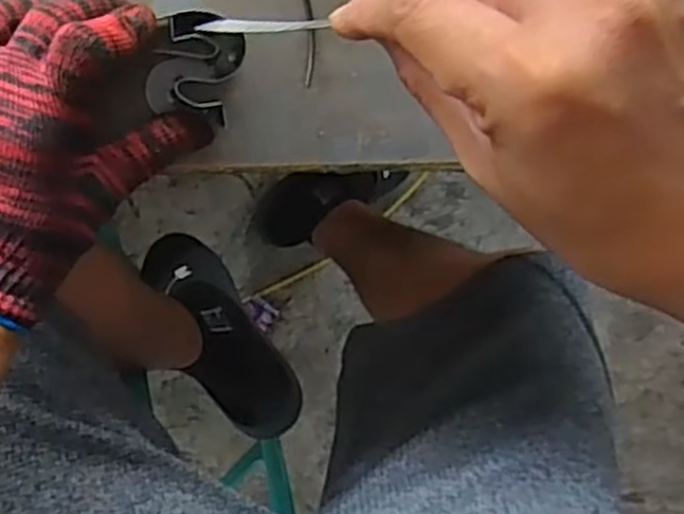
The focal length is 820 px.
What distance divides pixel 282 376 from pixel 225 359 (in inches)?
2.48

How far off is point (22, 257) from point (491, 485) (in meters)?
0.343

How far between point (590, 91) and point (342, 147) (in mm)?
211

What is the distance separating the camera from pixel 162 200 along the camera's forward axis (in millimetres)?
1153

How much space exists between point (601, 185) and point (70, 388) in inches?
12.50

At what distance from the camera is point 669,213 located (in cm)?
24.6

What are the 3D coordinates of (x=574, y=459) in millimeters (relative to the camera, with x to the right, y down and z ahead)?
(148, 132, 604)

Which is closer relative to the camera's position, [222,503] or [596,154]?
[596,154]

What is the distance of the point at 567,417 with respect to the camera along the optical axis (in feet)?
2.036

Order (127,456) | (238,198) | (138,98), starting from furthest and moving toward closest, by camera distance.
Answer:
(238,198)
(127,456)
(138,98)

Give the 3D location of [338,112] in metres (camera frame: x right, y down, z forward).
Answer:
(-0.003, -0.073, 0.418)

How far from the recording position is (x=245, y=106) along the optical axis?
0.405 m

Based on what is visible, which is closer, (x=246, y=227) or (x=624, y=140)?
(x=624, y=140)

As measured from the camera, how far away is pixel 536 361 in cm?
63.2

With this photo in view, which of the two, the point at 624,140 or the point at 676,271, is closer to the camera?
the point at 624,140

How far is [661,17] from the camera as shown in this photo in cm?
22.8

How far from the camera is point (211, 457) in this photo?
4.111 feet

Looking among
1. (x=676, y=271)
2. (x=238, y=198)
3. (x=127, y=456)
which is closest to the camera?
(x=676, y=271)

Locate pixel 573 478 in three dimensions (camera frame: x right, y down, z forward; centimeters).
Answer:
(14.5, 14.2, 59.5)

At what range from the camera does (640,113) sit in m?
0.232

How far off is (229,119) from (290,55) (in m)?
0.044

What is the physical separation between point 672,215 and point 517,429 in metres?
0.373

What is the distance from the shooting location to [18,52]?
32.0cm
